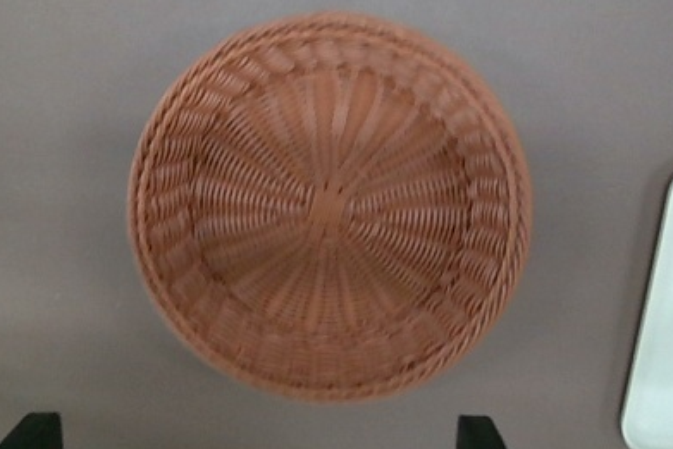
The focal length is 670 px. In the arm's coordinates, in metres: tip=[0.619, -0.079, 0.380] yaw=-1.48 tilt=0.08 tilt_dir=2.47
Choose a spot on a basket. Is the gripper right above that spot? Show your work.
Basket: pixel (327, 203)
Spot straight below the gripper: (321, 175)
Error right in the picture: about 0.004 m
Error up in the picture: about -0.022 m
Picture right, in the arm's axes = (cos(yaw), sin(yaw)) = (cos(-1.48), sin(-1.48)) = (0.091, -0.996)
Picture up, in the arm's axes = (-sin(yaw), cos(yaw)) = (0.996, 0.091)
Move = error right * picture right + error up * picture up = 0.004 * (0.091, -0.996) + (-0.022) * (0.996, 0.091) = (-0.022, -0.006) m
New position = tip + move = (0.619, -0.079) + (-0.022, -0.006) = (0.597, -0.085) m
Length of the move = sqrt((-0.022)^2 + (-0.006)^2) = 0.023 m
Lined up (within 0.02 m)? 0.023 >= 0.02, so no
